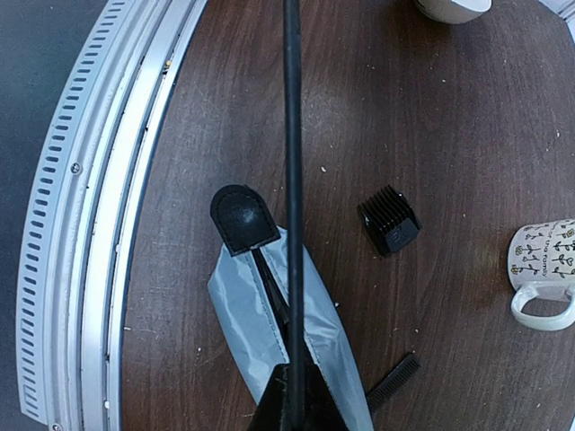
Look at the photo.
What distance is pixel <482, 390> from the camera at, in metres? The depth is 0.272 m.
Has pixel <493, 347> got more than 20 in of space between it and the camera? Nope.
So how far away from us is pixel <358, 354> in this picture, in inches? About 10.2 in.
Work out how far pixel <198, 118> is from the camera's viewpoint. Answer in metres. Approximately 0.264 m.
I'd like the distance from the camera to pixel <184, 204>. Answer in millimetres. 254 mm, roughly.
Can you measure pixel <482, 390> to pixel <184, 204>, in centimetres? ~38.9 cm
